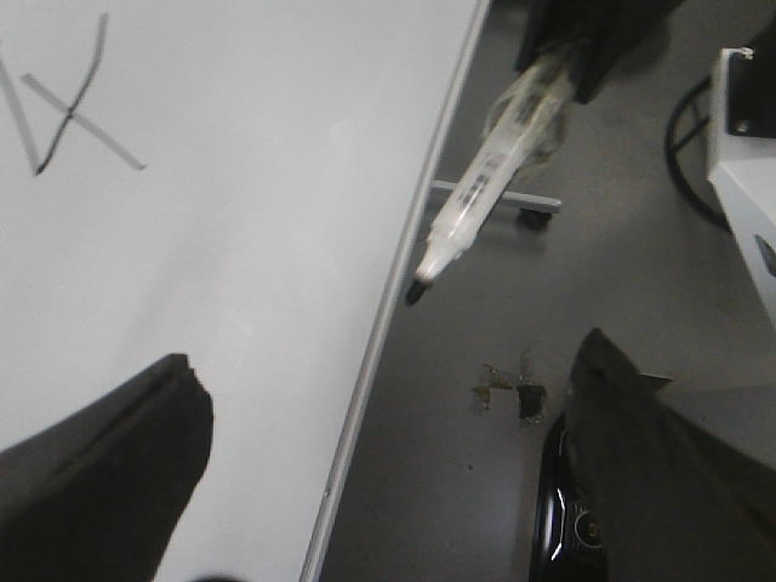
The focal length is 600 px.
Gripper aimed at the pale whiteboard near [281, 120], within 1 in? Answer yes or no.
no
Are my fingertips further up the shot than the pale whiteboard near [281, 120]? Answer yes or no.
no
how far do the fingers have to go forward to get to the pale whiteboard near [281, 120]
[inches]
13.0
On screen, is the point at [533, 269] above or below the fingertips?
above
